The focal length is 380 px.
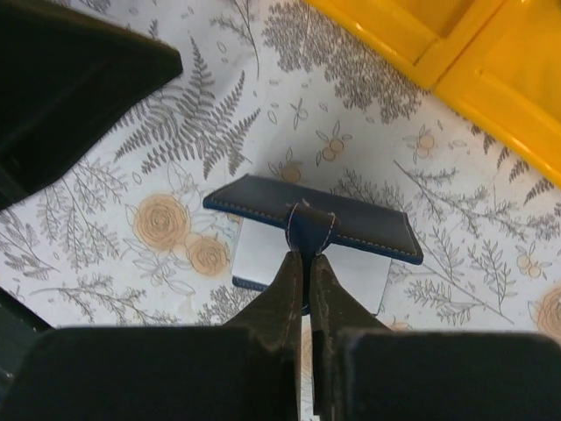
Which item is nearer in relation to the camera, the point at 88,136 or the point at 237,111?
the point at 88,136

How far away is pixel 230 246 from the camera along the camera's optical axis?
0.271 metres

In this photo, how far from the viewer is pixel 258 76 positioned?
0.263 meters

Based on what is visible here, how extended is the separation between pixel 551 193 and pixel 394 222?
131 millimetres

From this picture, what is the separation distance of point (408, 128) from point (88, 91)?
0.630 feet

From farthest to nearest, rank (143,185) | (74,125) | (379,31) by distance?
1. (143,185)
2. (379,31)
3. (74,125)

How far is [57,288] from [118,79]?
0.210 m

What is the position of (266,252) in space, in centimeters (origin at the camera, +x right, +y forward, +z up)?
(-0.7, 21.4, -2.3)

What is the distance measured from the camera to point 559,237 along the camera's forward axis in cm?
24.1

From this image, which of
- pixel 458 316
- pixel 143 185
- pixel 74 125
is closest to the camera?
pixel 74 125

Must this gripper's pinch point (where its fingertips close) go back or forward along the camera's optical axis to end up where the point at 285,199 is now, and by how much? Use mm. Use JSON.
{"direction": "forward", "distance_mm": 44}

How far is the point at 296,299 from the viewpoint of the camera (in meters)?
0.095

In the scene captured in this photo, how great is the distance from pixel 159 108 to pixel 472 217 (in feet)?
0.751

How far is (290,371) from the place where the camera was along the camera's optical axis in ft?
0.152

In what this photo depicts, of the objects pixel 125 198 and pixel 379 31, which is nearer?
pixel 379 31

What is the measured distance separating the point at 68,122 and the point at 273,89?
15.2 cm

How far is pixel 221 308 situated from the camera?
0.900 feet

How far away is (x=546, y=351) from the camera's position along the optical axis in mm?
30

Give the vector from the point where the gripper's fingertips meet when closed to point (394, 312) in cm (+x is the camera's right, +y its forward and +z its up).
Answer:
(6.9, 10.9, -5.1)

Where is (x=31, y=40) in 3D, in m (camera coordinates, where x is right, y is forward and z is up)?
(-0.070, 0.113, 0.048)

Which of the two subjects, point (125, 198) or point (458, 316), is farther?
point (125, 198)

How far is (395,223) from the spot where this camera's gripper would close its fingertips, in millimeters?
68

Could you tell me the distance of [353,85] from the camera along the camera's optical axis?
0.255 metres

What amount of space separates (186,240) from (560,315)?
26.6cm

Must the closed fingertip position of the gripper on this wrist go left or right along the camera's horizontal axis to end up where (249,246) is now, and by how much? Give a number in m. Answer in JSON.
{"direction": "left", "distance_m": 0.028}

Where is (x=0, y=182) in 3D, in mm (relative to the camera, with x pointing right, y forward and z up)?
(-85, 122, 8)

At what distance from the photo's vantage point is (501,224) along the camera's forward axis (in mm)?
246
